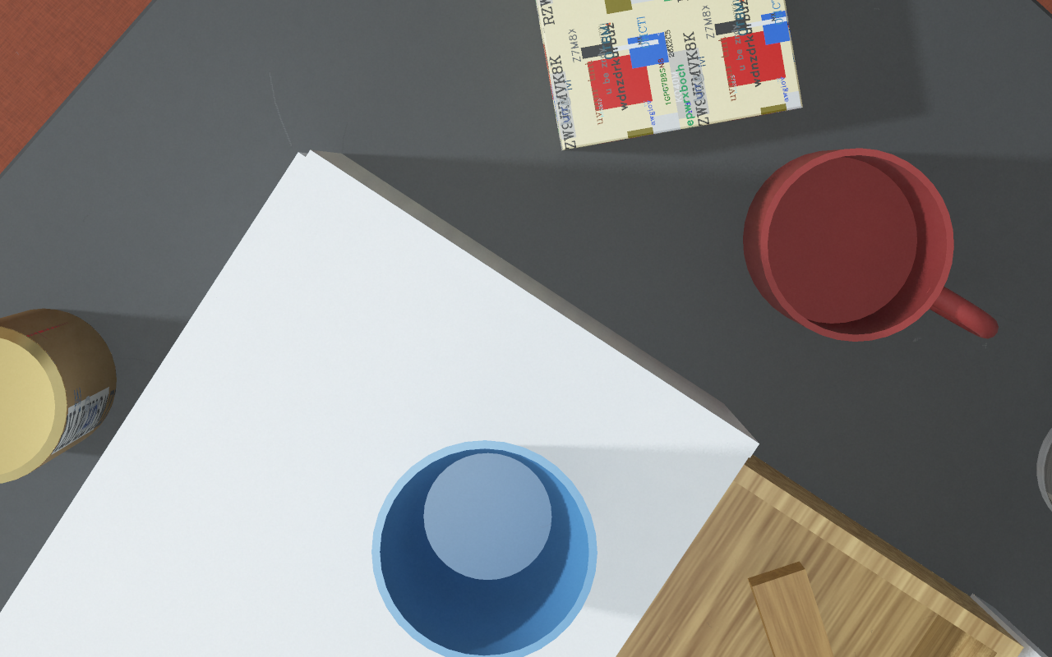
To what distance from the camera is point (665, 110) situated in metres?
0.99

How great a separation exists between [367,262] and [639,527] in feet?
0.49

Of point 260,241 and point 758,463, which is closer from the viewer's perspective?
point 260,241

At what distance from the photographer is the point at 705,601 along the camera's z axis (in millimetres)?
1034

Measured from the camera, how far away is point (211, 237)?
3.382 ft

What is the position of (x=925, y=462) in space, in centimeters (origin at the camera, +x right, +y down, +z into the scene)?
(18.7, 6.3, 103.9)

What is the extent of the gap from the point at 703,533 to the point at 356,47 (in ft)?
0.91

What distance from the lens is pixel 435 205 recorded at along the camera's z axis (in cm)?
103.0

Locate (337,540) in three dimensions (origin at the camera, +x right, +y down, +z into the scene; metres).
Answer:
(-0.075, 0.084, 0.885)

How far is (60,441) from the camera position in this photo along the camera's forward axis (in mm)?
924

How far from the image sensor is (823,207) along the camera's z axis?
102.7cm

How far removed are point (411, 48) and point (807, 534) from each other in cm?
29.0

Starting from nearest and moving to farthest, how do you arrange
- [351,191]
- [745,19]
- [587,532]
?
[587,532], [351,191], [745,19]

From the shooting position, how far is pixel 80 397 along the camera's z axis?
94.7cm

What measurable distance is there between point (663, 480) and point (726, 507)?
0.503ft

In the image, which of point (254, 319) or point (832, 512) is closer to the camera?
point (254, 319)

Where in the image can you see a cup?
[484,551]

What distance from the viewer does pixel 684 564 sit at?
103.2 centimetres
